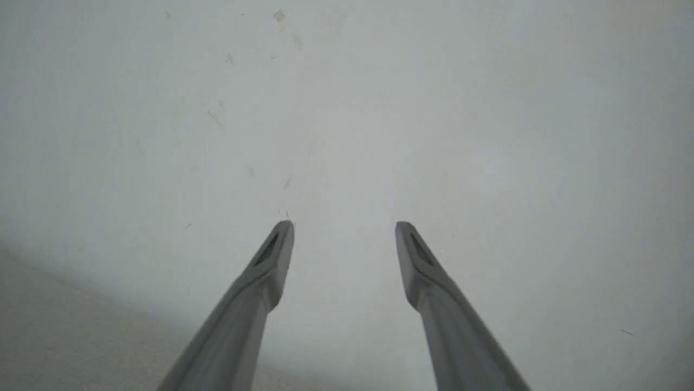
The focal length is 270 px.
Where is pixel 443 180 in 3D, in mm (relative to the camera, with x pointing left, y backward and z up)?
(-159, -436, 25)

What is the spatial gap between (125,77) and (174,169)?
157 mm

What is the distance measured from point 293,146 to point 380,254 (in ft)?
0.748

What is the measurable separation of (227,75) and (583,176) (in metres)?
0.559

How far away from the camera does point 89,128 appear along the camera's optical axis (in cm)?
41.6

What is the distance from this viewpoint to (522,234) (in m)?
0.453

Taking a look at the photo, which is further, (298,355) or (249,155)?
(298,355)

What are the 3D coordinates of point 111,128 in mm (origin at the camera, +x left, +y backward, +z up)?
(376, -415, 107)

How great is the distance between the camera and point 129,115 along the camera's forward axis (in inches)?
16.14

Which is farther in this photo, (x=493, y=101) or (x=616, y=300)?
(x=616, y=300)

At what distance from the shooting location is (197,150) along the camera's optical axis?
420 mm

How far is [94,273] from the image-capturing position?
1.581 ft

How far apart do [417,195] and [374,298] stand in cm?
19.5

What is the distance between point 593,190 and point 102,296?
763 mm

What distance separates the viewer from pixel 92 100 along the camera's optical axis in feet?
1.333

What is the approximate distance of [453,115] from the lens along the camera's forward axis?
1.379 feet

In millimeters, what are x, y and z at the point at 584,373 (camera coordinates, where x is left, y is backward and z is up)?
(-467, -495, -348)

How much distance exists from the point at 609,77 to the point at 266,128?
0.476 metres

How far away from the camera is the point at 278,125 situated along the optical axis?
41.3 cm

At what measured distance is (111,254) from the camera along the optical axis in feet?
1.539

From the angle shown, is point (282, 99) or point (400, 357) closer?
point (282, 99)
